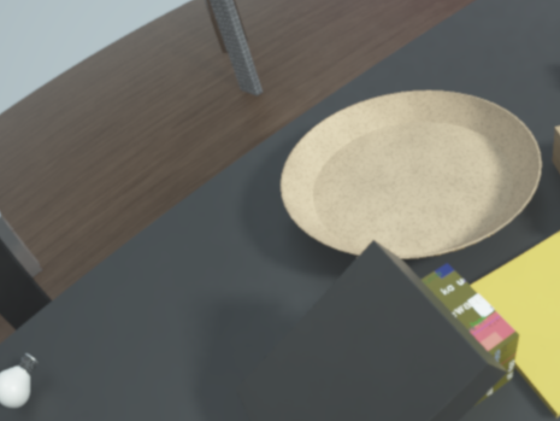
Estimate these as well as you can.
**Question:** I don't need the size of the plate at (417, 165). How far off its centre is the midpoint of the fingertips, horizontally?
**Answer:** Roughly 22.7 cm

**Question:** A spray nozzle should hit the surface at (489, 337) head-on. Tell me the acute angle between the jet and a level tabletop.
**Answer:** Roughly 90 degrees

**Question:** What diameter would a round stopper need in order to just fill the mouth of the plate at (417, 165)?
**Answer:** Roughly 18.5 cm

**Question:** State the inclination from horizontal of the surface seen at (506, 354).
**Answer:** Roughly 90 degrees

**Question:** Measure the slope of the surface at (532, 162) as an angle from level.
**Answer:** Roughly 50 degrees

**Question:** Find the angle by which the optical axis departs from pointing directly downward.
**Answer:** Roughly 50 degrees

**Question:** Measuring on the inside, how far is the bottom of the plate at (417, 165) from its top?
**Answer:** Roughly 1.9 cm

